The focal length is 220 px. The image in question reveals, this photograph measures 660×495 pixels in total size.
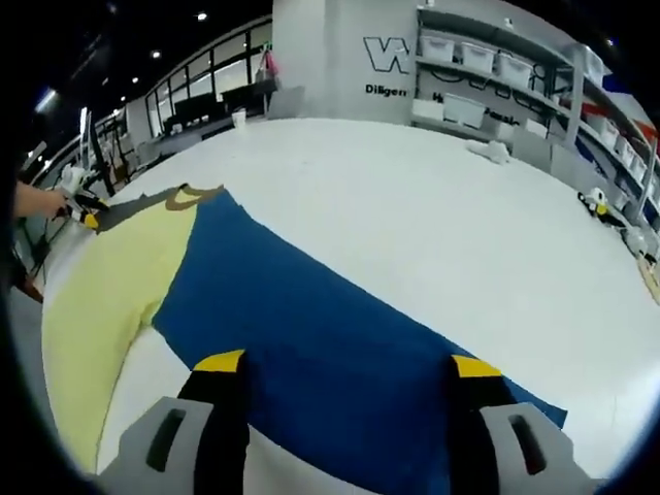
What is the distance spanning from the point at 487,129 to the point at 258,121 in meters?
2.333

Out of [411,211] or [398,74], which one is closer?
[411,211]

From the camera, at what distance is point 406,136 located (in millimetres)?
559

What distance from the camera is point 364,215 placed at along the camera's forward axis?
0.761 feet

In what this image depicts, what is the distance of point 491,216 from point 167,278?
0.382 m

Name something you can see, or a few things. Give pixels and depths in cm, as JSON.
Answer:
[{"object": "broad white worktable", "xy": [433, 206], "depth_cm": 25.0}]

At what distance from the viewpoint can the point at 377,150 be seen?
0.423 m

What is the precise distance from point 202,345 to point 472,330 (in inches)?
7.39

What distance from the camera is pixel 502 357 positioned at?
11.2 centimetres

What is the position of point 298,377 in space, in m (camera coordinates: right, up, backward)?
(-0.025, -0.068, -0.110)

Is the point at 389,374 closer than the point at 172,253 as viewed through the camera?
Yes

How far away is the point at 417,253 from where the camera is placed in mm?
188

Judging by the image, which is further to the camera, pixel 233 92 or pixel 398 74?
pixel 233 92

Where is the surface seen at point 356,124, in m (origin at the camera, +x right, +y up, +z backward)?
(0.053, 0.487, -0.686)

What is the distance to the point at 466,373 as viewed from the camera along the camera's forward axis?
0.083m

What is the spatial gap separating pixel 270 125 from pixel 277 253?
842 millimetres

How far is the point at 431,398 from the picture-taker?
9.8 cm

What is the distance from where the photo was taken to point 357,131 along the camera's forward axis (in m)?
0.575
